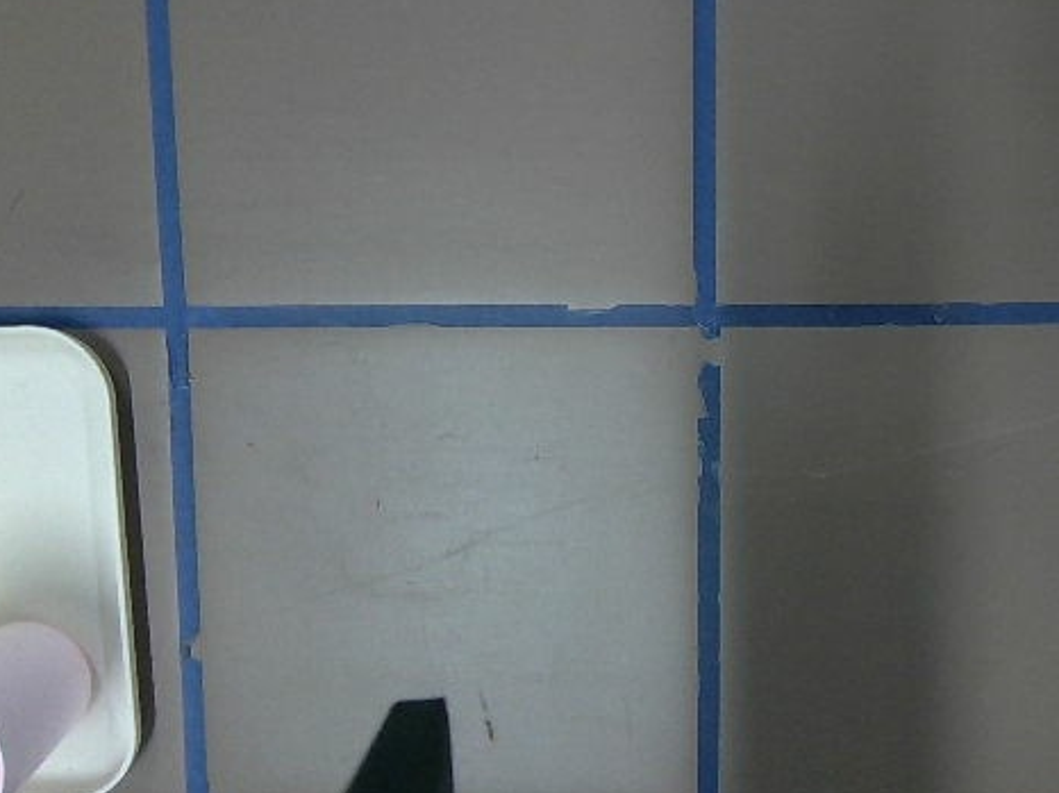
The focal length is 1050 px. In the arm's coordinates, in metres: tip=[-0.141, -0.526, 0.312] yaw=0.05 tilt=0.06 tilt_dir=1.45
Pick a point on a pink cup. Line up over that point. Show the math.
Pink cup: at (21, 675)
Going straight down, the gripper lands at: (712, 425)
Error right in the image ≈ -0.293 m
Error up in the image ≈ -0.094 m
Image right, in the arm's axes = (cos(yaw), sin(yaw)) = (cos(0.05), sin(0.05)) = (0.999, 0.050)
Image up, in the arm's axes = (-sin(yaw), cos(yaw)) = (-0.050, 0.999)
Move = error right · image right + error up · image up = -0.293 · (0.999, 0.050) + (-0.094) · (-0.050, 0.999) = (-0.288, -0.109) m
New position = tip + move = (-0.141, -0.526) + (-0.288, -0.109) = (-0.429, -0.635) m
Length of the move = √((-0.288)² + (-0.109)²) = 0.308 m
Already lined up (within 0.02 m)? 0.308 ≥ 0.02, so no
